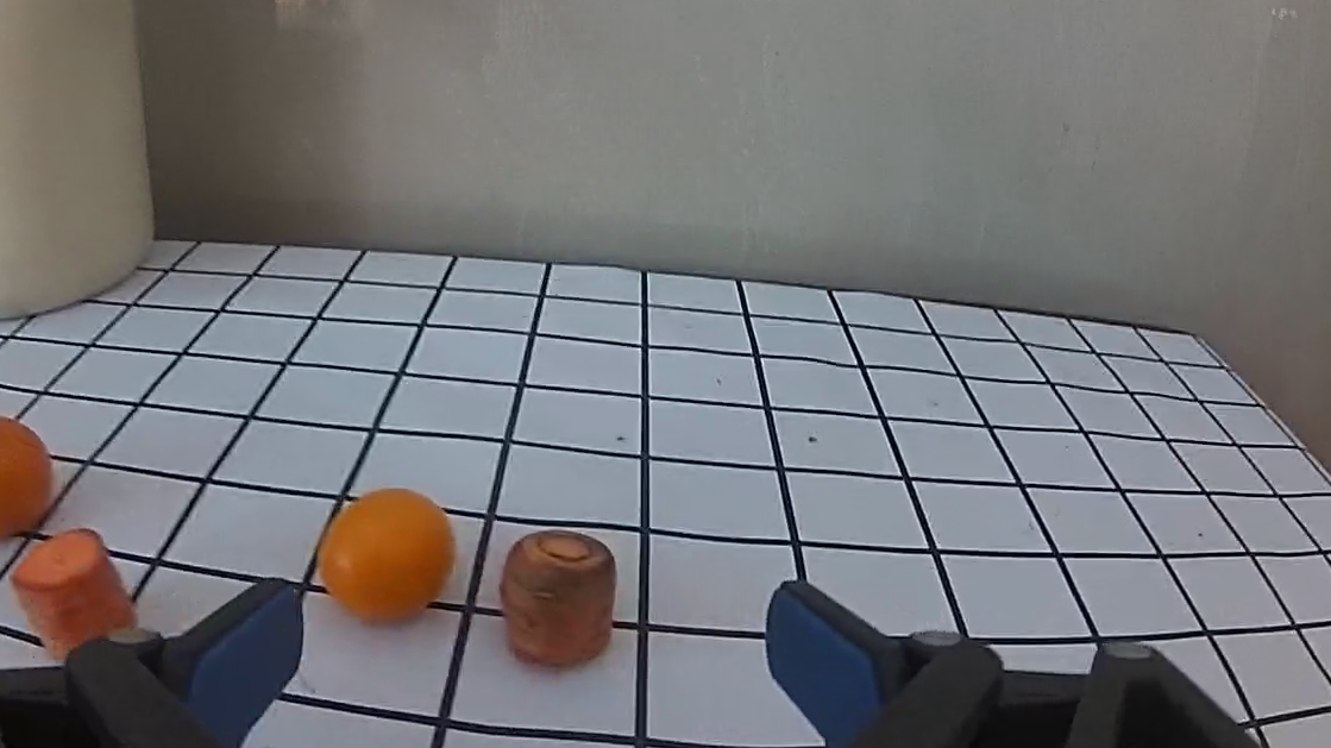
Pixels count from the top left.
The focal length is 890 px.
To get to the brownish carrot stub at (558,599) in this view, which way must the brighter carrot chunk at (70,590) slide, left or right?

Right.

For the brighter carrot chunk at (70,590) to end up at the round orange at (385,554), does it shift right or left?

Right.

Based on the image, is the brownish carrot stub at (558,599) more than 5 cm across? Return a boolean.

False

